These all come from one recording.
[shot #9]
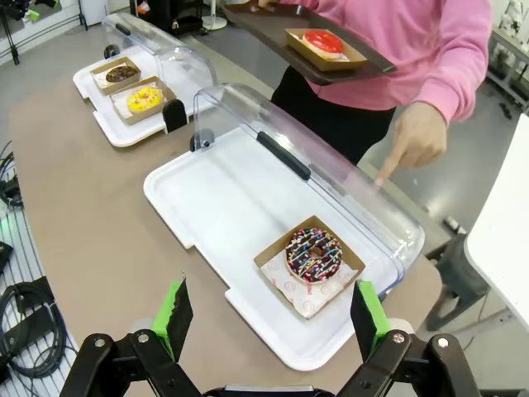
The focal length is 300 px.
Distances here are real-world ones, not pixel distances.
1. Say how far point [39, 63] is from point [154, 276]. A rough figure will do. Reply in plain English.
Going straight from point [39, 63] to point [154, 276] covers 349 centimetres.
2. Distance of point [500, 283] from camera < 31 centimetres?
no
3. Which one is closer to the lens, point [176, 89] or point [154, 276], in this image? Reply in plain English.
Between point [154, 276] and point [176, 89], the nearer to the camera turns out to be point [154, 276].
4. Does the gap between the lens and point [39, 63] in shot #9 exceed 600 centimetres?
no
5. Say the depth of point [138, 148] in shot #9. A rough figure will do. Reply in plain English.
Seen from the camera, point [138, 148] in shot #9 lies at a depth of 62 centimetres.
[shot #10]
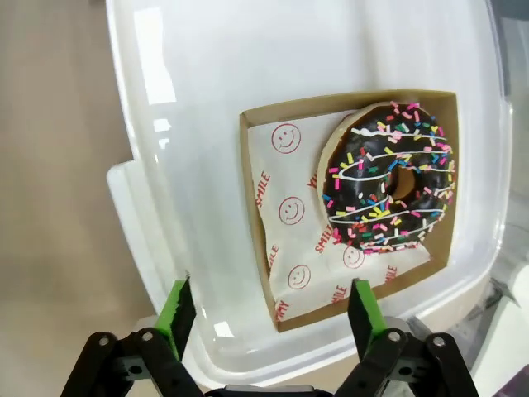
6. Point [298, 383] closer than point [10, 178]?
no
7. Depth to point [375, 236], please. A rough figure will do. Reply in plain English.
Looking through the camera, point [375, 236] is about 16 centimetres away.
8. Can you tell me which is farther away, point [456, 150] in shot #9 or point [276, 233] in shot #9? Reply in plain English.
In terms of distance to the camera, between point [456, 150] in shot #9 and point [276, 233] in shot #9 the larger belongs to point [456, 150] in shot #9.
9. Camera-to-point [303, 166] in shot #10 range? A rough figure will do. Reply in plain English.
Along the camera's viewing axis, point [303, 166] in shot #10 is 18 centimetres out.
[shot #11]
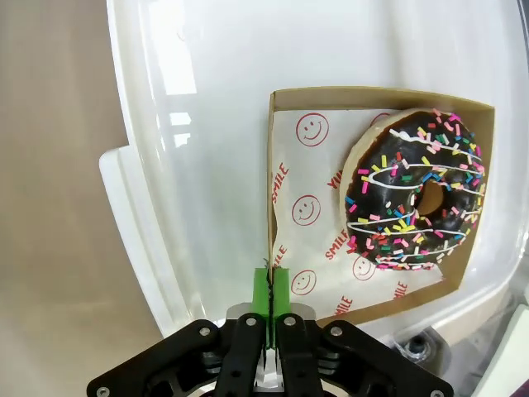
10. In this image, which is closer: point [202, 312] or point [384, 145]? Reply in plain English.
In this photo, of point [202, 312] and point [384, 145], the one closer to the camera is point [384, 145].
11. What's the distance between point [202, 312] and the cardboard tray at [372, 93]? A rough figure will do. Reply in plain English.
Between point [202, 312] and the cardboard tray at [372, 93], the distance is 16 centimetres.
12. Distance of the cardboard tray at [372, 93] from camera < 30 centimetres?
yes
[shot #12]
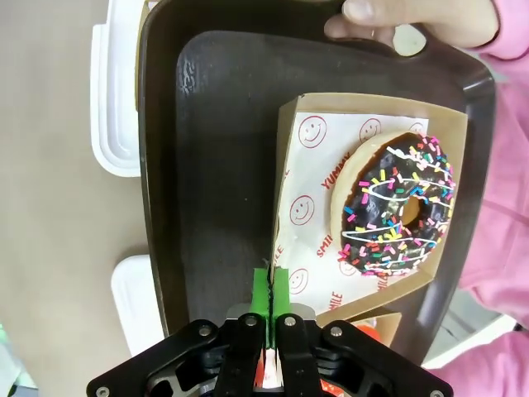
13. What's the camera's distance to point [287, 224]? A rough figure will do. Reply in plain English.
In camera coordinates, point [287, 224] has a depth of 15 centimetres.
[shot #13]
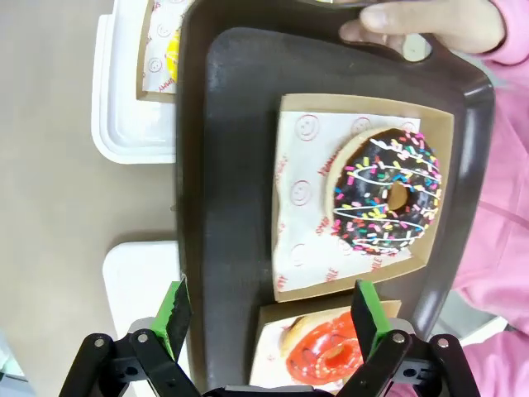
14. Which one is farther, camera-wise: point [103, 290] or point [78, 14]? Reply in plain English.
Measured from the camera, the farther of point [103, 290] and point [78, 14] is point [103, 290].
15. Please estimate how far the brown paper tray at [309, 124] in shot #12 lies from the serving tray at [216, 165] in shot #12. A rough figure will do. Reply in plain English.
Going straight from the brown paper tray at [309, 124] in shot #12 to the serving tray at [216, 165] in shot #12 covers 6 centimetres.
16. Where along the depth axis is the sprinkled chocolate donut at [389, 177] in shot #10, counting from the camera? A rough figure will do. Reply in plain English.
The distance between the lens and the sprinkled chocolate donut at [389, 177] in shot #10 is 16 centimetres.
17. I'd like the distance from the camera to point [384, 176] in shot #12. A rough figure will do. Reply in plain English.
Point [384, 176] in shot #12 sits 14 centimetres from the camera.
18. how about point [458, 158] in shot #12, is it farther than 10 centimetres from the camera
yes
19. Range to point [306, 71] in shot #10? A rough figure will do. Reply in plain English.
Along the camera's viewing axis, point [306, 71] in shot #10 is 16 centimetres out.
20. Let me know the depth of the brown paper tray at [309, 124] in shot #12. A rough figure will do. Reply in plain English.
The brown paper tray at [309, 124] in shot #12 lies at roughly 14 centimetres from the camera.
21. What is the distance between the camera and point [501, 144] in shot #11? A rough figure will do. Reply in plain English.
The z-distance from the camera to point [501, 144] in shot #11 is 19 centimetres.
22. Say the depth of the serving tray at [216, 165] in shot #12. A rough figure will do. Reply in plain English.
The serving tray at [216, 165] in shot #12 appears at a camera distance of 16 centimetres.
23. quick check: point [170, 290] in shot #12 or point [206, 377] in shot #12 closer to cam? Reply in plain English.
Looking at point [170, 290] in shot #12 and point [206, 377] in shot #12, what sits nearer the lens is point [206, 377] in shot #12.
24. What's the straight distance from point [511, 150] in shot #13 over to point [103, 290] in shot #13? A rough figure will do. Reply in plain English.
The actual distance between point [511, 150] in shot #13 and point [103, 290] in shot #13 is close to 64 centimetres.
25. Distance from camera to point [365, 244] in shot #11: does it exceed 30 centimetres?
no
